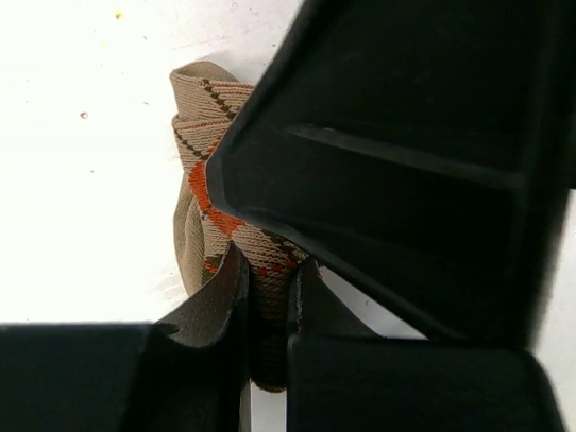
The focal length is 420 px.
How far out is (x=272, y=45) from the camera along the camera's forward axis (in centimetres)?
17.6

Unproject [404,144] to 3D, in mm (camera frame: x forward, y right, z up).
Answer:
(65, 18, 11)

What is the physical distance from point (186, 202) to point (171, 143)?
0.087 feet

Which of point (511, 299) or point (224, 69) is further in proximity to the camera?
point (224, 69)

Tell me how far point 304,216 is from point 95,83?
0.418ft

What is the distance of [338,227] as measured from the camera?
0.260 feet

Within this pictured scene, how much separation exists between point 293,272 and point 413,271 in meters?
0.052

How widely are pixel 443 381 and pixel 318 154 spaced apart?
0.172 feet

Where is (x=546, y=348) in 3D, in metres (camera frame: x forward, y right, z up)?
(0.199, 0.126, -0.065)

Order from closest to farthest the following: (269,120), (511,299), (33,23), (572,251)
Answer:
1. (511,299)
2. (269,120)
3. (33,23)
4. (572,251)

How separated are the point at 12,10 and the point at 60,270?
0.105 meters

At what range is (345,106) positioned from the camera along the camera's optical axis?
0.071m

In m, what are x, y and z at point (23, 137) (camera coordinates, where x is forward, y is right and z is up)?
(0.164, -0.105, 0.031)

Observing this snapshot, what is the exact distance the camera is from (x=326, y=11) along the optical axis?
66 millimetres

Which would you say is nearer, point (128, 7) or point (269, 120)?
point (269, 120)

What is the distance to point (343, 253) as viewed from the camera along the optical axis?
0.078 metres

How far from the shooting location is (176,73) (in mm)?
153

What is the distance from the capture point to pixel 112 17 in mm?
167

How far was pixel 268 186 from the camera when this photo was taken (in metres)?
0.091

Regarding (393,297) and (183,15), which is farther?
(183,15)

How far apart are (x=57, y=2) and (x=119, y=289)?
0.118m

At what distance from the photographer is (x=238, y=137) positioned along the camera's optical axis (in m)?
0.093

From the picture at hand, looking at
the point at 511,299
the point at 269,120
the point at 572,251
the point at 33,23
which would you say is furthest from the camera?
the point at 572,251
